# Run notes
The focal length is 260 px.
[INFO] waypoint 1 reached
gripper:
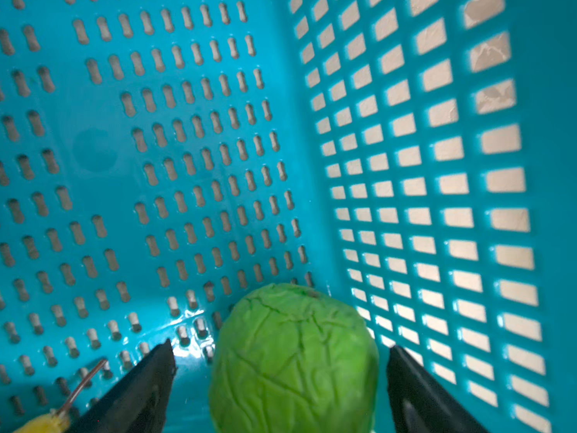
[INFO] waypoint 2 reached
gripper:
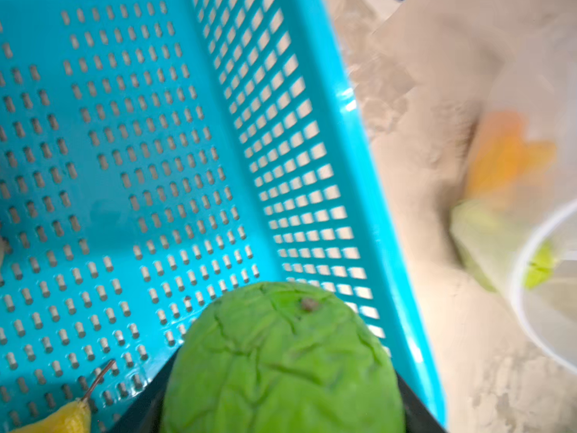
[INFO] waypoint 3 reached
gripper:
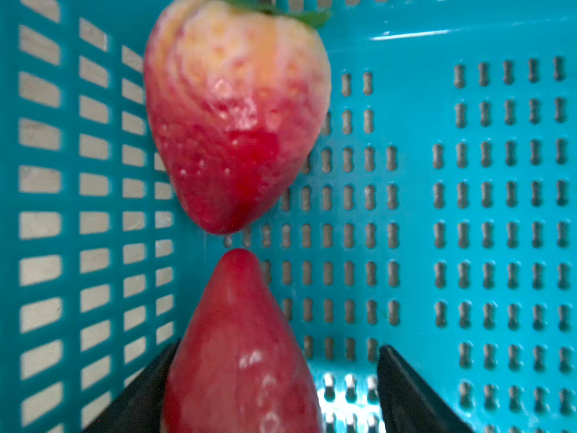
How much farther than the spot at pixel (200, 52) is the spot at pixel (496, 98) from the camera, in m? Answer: 0.041 m.
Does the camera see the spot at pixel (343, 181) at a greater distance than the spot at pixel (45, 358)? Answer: Yep.
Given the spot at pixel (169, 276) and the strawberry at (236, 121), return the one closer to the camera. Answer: The strawberry at (236, 121).
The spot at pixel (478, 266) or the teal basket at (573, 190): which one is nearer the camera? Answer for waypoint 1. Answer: The teal basket at (573, 190).
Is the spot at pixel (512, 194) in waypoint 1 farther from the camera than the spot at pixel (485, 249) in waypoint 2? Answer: Nope.
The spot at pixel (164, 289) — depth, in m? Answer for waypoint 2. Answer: 0.181 m.
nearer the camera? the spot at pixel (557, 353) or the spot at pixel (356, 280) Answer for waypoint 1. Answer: The spot at pixel (557, 353).
